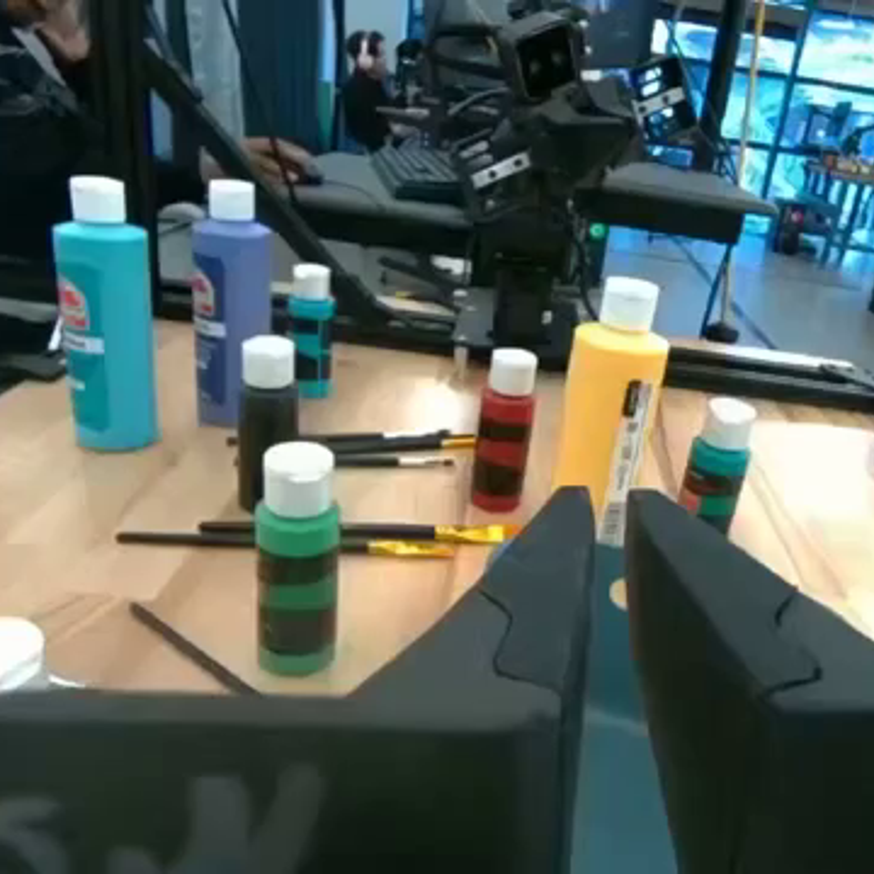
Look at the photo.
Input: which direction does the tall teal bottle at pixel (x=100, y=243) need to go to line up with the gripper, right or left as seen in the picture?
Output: right
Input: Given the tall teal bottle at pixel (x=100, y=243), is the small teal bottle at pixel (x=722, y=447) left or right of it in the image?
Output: right
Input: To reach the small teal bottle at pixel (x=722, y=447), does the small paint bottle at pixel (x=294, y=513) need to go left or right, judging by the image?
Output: right
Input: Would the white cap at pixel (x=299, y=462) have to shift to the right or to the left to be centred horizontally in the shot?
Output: right
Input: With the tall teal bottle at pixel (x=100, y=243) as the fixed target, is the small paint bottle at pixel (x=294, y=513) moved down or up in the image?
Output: up
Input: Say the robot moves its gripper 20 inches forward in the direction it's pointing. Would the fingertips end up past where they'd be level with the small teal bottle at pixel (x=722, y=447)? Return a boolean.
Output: true
